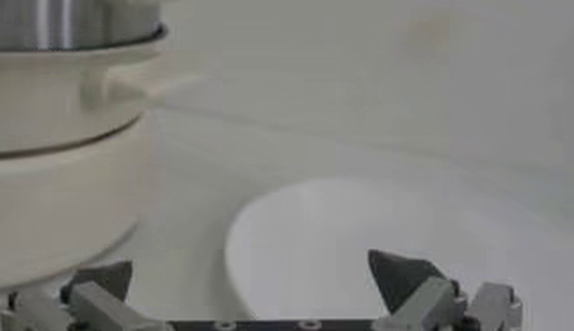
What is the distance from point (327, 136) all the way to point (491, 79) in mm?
200

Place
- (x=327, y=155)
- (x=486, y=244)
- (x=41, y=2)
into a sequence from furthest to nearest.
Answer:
1. (x=327, y=155)
2. (x=486, y=244)
3. (x=41, y=2)

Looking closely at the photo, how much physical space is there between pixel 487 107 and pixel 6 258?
0.564 m

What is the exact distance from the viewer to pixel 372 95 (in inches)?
28.26

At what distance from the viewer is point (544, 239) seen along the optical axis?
19.95 inches

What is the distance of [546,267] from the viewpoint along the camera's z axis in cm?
47.5

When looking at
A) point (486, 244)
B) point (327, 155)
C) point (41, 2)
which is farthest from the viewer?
point (327, 155)

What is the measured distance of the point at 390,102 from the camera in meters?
0.718

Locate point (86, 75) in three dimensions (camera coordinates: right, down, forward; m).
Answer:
(-0.114, -0.051, 0.321)

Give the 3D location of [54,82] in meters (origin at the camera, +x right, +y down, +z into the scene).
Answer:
(-0.128, -0.045, 0.308)

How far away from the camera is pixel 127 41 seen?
34.6 centimetres

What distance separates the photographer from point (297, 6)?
689mm

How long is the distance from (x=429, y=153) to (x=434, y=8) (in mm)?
175

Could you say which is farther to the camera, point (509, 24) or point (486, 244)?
point (509, 24)

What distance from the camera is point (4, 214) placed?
0.317m

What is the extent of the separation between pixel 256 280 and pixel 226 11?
42.1 cm

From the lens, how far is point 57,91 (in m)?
0.312

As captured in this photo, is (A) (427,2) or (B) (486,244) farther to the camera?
(A) (427,2)

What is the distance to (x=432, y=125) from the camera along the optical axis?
2.373 ft

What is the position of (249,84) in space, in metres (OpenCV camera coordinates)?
(-0.048, -0.101, 0.727)

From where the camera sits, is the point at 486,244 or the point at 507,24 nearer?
the point at 486,244

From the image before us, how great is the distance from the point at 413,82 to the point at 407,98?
0.020m

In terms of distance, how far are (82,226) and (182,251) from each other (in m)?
0.088
